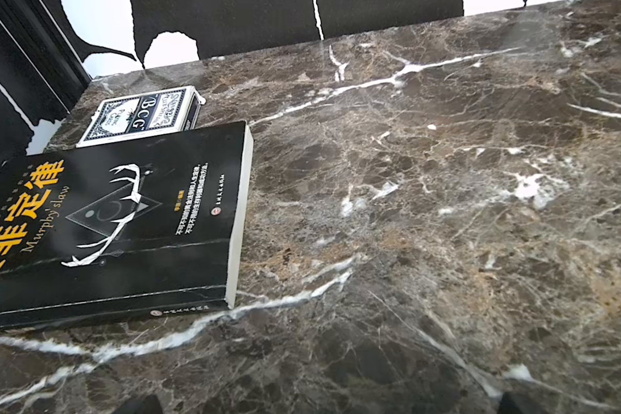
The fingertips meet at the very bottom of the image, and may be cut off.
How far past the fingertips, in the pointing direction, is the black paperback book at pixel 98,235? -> 5.2 inches
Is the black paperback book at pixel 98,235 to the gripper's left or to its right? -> Left
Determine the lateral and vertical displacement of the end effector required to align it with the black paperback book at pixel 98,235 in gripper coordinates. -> Left: 5.8 inches, down: 1.0 inches
